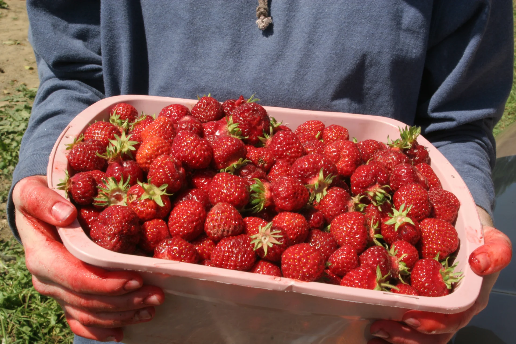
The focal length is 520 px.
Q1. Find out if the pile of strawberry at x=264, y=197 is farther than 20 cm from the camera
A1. yes

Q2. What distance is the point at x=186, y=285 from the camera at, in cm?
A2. 38 cm

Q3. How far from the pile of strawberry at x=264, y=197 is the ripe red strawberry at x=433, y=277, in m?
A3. 0.15 m

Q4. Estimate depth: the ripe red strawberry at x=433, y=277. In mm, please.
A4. 397 mm

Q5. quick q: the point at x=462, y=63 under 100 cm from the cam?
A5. yes

